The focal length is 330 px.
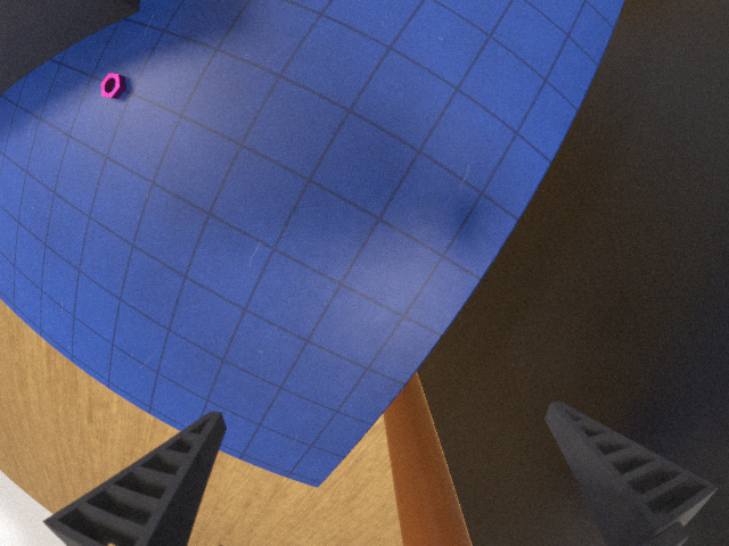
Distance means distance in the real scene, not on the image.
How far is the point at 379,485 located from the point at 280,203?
65.72 inches

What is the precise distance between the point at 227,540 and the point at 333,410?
97.24 inches

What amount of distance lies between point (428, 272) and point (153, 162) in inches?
5.92

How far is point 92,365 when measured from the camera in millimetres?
169

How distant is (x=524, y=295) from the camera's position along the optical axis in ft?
1.18

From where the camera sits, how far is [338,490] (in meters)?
1.41

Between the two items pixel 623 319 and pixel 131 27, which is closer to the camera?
pixel 131 27

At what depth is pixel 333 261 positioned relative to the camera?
0.512 feet

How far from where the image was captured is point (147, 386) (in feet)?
0.57

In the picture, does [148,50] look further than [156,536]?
Yes

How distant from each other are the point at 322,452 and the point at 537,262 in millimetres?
321

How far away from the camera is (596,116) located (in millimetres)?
345

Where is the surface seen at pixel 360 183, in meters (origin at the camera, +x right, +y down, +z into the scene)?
(-0.002, -0.040, 0.145)

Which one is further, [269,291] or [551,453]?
[551,453]

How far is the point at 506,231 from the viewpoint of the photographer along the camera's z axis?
156 mm

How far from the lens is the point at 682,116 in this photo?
19.7 centimetres

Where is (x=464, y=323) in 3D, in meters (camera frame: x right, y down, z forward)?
(0.144, 0.073, 0.456)
